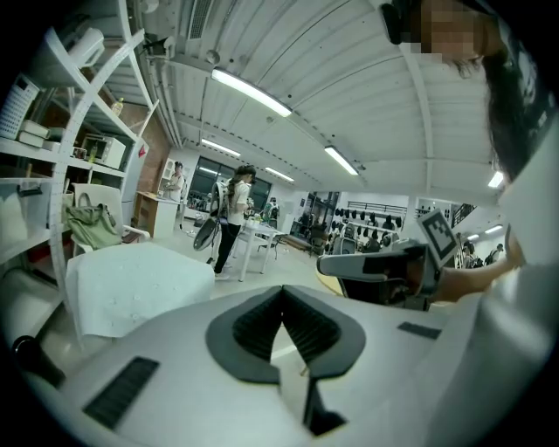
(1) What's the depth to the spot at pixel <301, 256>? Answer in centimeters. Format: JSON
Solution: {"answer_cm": 405.9}
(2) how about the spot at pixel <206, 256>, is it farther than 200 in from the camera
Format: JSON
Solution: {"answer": false}
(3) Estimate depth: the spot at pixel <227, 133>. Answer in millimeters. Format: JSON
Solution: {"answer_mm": 3074}
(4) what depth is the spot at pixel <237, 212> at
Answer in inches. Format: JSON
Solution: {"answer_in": 57.8}
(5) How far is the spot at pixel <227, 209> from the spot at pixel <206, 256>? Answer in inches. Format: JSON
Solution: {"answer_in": 46.5}
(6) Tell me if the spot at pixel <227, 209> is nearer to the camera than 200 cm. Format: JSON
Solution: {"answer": true}
